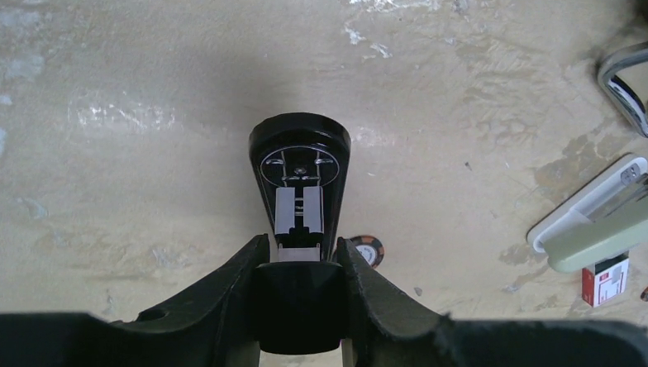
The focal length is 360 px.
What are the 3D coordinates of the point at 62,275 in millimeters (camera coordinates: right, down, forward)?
(-155, 55, 207)

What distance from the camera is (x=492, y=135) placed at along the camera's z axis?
234 mm

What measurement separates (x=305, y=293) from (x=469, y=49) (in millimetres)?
171

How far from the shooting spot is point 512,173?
25.8cm

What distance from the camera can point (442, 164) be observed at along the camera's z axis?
0.236 m

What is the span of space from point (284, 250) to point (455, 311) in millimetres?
277

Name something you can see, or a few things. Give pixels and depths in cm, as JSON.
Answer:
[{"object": "grey-green bar", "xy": [607, 232], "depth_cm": 25.9}, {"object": "stapler", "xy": [299, 178], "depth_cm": 13.0}, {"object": "small box", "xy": [604, 281], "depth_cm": 35.5}, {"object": "table", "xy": [132, 84], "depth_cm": 16.2}, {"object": "case handle", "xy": [609, 73], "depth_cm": 21.6}]

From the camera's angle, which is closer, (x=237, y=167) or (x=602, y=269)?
(x=237, y=167)

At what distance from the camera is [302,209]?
128 millimetres

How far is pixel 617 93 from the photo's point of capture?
0.229 meters

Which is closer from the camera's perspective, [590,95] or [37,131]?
[37,131]

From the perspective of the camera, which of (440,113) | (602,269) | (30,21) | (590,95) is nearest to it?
(30,21)

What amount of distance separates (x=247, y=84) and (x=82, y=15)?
0.072 meters

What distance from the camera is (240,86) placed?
0.574 feet

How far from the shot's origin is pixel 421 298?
31.5 cm

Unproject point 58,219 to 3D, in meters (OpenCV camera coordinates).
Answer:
(-0.143, 0.019, 0.188)

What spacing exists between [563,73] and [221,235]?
9.31 inches

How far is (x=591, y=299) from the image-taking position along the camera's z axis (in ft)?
1.231
